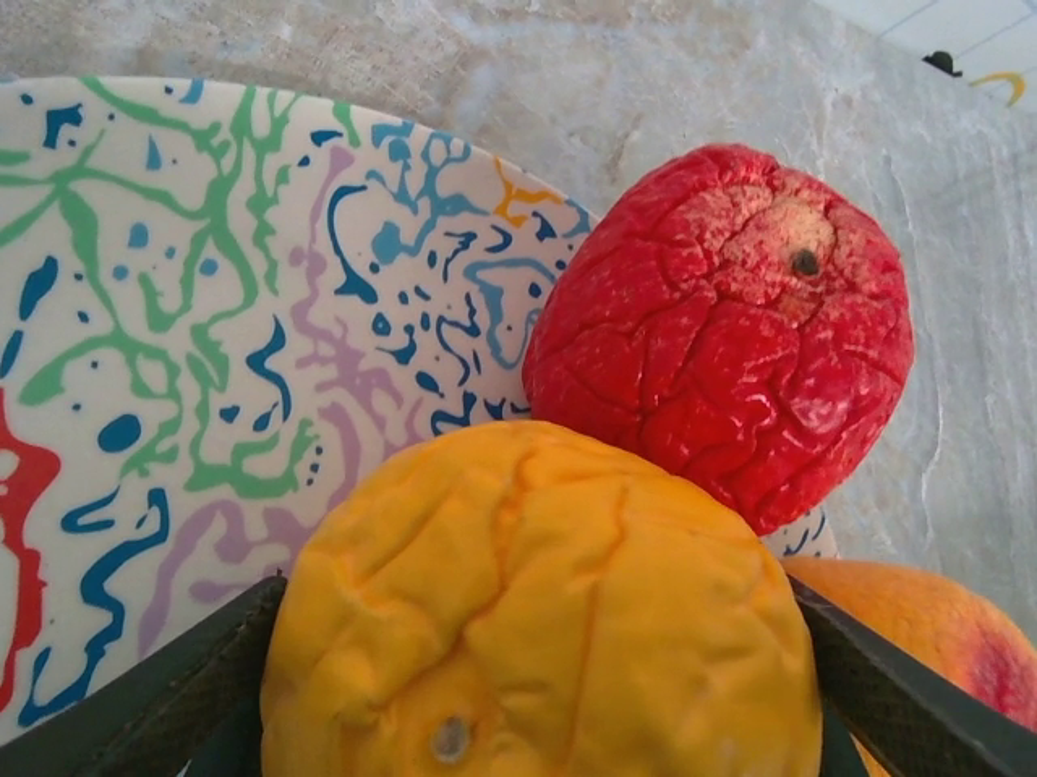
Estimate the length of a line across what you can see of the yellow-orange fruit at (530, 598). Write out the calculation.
Actual size ≈ 5.8 cm
Opposite edges: (282, 598), (794, 598)
Apparent size = 794 - 282 = 512 px
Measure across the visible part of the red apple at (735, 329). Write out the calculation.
Actual size ≈ 5.4 cm
Opposite edges: (581, 249), (893, 411)
Apparent size = √((893 - 581)² + (411 - 249)²) = 352 px
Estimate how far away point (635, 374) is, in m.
0.092
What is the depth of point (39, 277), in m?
0.091
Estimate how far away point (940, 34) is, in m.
0.360
